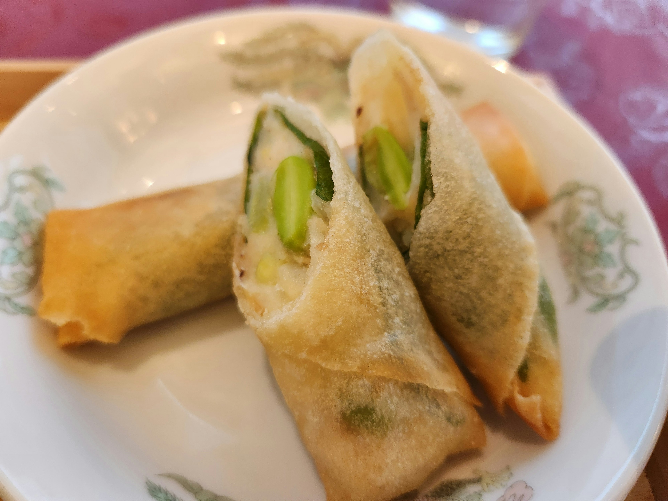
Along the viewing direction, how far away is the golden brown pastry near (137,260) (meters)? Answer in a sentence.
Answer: The z-distance from the camera to the golden brown pastry near (137,260) is 0.114 m.
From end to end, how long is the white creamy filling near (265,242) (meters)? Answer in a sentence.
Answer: Judging from the image, the white creamy filling near (265,242) is about 0.036 m long.
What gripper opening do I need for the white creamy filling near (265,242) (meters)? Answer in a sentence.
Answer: The true width of the white creamy filling near (265,242) is 0.016 m.
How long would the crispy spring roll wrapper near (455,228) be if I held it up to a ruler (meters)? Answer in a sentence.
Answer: In the real world, the longest dimension of the crispy spring roll wrapper near (455,228) is about 0.082 m.
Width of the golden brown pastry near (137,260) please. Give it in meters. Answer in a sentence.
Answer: Width-wise, the golden brown pastry near (137,260) comes in at 0.025 m.
